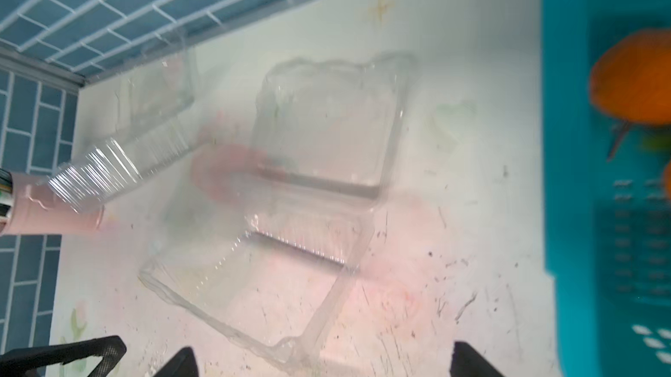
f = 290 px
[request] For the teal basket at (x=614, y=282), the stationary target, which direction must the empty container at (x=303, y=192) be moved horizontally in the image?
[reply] right
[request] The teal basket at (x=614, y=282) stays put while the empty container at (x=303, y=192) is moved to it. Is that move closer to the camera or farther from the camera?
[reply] closer
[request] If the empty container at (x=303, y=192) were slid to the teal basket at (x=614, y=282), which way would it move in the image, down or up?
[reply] down
